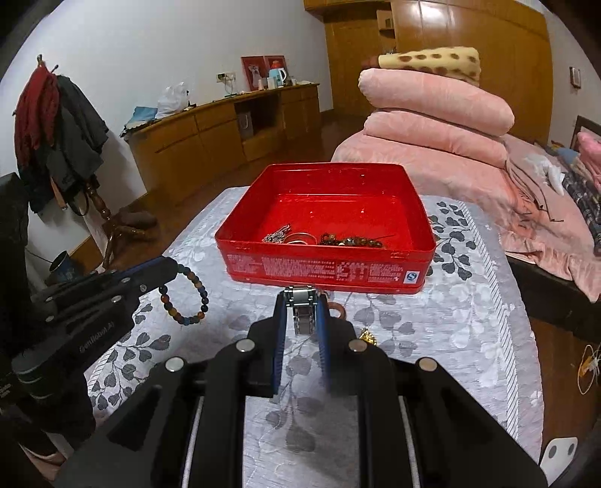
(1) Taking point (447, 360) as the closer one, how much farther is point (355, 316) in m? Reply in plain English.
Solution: It's 0.061 m farther away.
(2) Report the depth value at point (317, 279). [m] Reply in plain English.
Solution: 0.257 m.
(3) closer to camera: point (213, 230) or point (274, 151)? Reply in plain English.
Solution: Point (213, 230) is nearer the lens.
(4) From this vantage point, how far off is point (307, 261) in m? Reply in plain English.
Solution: Point (307, 261) sits about 0.240 m away.
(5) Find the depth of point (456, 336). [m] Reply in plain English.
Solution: Close to 0.192 m.
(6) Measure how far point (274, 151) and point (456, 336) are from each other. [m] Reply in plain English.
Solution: I get 2.188 m.
